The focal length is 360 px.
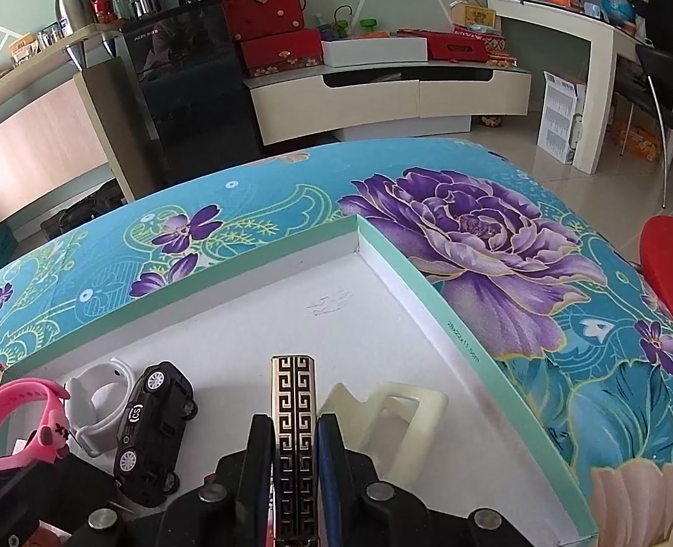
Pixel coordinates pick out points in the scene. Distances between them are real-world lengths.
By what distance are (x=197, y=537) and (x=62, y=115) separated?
149.9 centimetres

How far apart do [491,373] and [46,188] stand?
64.37 inches

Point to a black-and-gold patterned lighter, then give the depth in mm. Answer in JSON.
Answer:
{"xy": [294, 457], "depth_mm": 99}

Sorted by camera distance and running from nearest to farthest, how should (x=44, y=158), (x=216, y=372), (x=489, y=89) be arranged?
(x=216, y=372)
(x=44, y=158)
(x=489, y=89)

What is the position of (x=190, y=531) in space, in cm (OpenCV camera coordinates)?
(-2.8, 5.1, 5.3)

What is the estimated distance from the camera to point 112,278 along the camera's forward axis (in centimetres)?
26.5

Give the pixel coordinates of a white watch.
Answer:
[97, 399]

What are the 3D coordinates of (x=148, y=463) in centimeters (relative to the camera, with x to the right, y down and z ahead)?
(-8.5, 8.4, 12.7)

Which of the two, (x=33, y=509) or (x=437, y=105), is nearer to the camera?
(x=33, y=509)

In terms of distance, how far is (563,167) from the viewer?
4.332 feet

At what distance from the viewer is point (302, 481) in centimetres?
9.4

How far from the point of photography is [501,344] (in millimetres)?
188

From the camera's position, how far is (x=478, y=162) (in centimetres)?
35.6

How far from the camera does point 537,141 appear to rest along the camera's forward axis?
4.929 ft

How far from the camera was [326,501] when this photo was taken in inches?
3.01

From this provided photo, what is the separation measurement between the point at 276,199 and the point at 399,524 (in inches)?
11.40

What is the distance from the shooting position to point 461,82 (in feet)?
4.257

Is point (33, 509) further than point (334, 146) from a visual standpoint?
No

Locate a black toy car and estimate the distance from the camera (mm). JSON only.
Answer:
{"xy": [153, 428], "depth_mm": 139}

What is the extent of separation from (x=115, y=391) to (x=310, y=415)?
0.155 meters

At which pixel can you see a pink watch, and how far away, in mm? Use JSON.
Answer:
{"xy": [14, 428], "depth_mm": 154}
